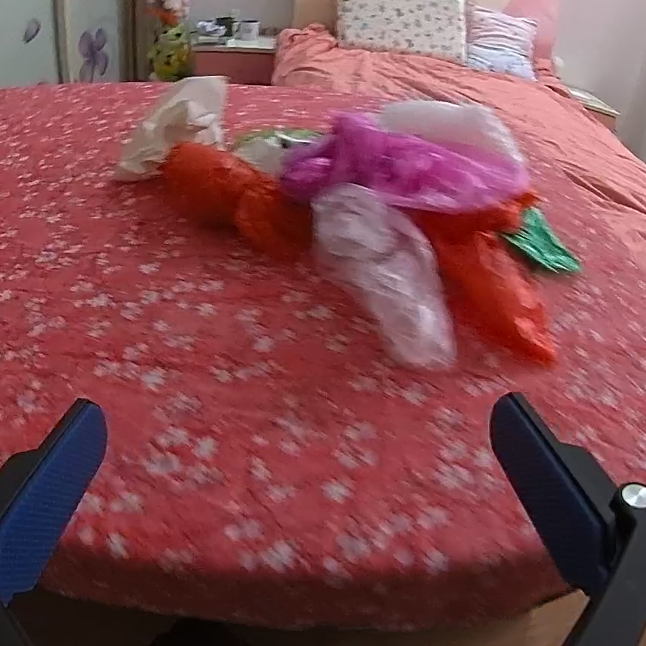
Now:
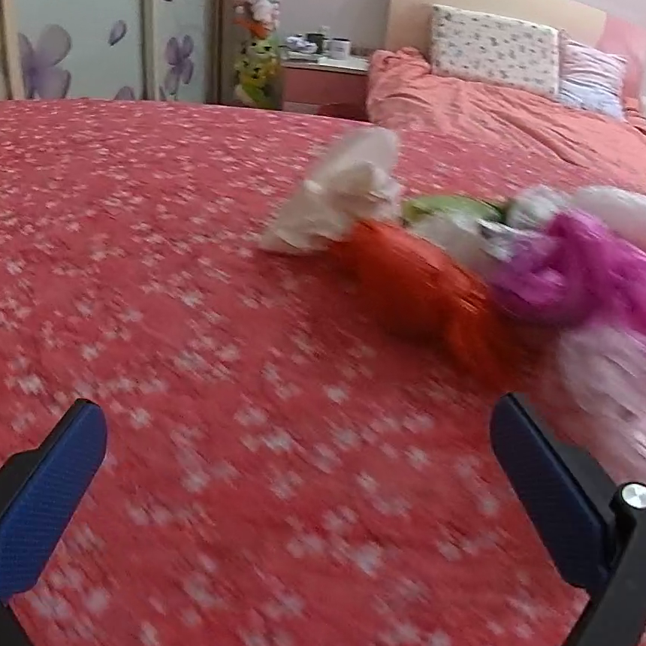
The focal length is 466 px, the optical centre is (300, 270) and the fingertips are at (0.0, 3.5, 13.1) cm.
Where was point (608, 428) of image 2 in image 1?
[356, 269]
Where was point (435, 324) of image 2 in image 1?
[228, 212]
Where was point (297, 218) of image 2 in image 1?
[136, 150]
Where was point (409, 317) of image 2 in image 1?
[207, 208]
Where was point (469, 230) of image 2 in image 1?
[274, 144]
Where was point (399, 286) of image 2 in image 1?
[196, 185]
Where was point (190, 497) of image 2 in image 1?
[31, 341]
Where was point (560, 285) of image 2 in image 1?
[326, 166]
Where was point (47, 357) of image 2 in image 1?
out of view
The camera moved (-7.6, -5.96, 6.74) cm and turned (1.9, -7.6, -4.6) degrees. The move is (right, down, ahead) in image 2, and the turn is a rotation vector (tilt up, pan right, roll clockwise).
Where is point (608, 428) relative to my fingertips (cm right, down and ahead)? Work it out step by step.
Same point in image 1: (356, 269)
Lens distortion: too large to triangulate
Estimated depth ≈ 16.4 cm
Right of the camera ≈ 13.6 cm
Down from the camera ≈ 7.0 cm
From the fingertips = (right, down, depth) - fingertips = (13.6, 7.0, 16.4) - (0.0, 3.5, 13.1) = (13.6, 3.5, 3.3) cm
Between the fingers? no
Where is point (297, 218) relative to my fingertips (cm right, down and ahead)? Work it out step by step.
Same point in image 1: (136, 150)
Lens distortion: too large to triangulate
Estimated depth ≈ 30.5 cm
Right of the camera = (x - centre x) × depth / focal length = (297 - 300) × 30.5 / 466 = -0.2 cm
Down from the camera = (y - centre y) × depth / focal length = (218 - 270) × 30.5 / 466 = -3.4 cm
From the fingertips = (right, down, depth) - fingertips = (-0.2, -3.4, 30.5) - (0.0, 3.5, 13.1) = (-0.2, -6.9, 17.4) cm
Between the fingers? no
